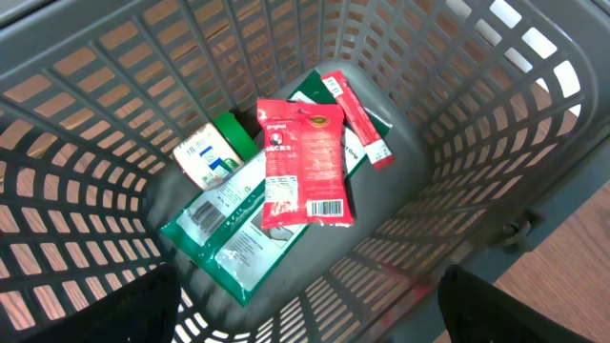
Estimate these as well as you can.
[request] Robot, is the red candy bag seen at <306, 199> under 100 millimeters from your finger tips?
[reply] No.
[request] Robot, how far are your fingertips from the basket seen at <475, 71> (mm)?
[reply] 288 millimeters.
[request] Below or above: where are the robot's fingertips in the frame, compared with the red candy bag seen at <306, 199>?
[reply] Below.
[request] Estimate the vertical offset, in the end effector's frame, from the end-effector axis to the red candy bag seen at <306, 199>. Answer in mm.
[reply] 120 millimeters down.
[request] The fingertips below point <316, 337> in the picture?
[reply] No.
